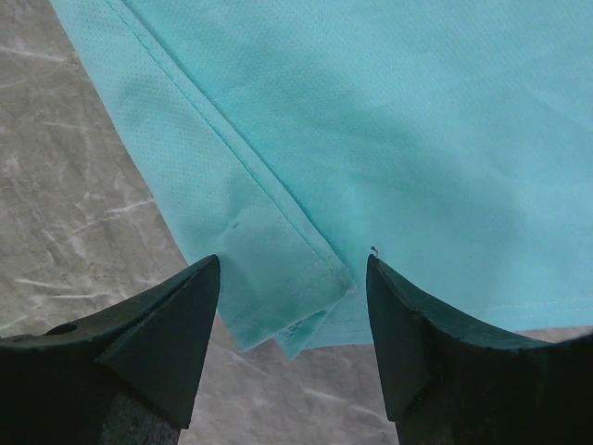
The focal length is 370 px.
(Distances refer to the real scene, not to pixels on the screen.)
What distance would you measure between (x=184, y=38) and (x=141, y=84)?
24 mm

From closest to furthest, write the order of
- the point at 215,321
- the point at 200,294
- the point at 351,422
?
1. the point at 200,294
2. the point at 215,321
3. the point at 351,422

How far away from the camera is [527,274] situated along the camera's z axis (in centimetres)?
17.2

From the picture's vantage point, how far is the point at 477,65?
0.448 ft

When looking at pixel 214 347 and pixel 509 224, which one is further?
pixel 214 347

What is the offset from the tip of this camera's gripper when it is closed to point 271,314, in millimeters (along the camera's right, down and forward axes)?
(-8, 22, 9)

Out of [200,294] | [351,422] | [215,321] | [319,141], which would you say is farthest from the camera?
[351,422]

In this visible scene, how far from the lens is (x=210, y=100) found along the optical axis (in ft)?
0.46

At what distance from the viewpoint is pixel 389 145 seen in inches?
5.78

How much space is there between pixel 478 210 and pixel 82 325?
0.15 metres

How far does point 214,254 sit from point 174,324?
2.15 inches

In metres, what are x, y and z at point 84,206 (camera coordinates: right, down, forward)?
(-0.093, -0.006, 0.153)

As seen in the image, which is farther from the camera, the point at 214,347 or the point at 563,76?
the point at 214,347

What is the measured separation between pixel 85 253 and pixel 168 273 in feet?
0.12

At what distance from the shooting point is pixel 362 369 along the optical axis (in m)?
0.19

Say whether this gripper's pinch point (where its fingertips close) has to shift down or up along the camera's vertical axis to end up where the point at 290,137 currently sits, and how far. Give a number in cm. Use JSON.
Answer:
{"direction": "up", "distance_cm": 5.1}

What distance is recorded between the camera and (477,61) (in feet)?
0.45

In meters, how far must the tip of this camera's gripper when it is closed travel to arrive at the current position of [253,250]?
0.02

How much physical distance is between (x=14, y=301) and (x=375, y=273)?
6.63 inches

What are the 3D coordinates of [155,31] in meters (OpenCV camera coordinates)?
(-0.053, -0.068, 0.130)

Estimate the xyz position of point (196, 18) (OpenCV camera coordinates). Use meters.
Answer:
(-0.038, -0.072, 0.128)

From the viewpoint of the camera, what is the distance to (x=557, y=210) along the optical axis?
6.29 inches

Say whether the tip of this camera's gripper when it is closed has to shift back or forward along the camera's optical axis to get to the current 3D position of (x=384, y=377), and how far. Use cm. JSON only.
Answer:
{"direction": "back", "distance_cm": 3.2}

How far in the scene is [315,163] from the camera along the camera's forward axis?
0.15m

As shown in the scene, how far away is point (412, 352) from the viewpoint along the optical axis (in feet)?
0.28

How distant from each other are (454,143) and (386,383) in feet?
0.31

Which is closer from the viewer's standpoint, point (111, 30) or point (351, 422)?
point (111, 30)
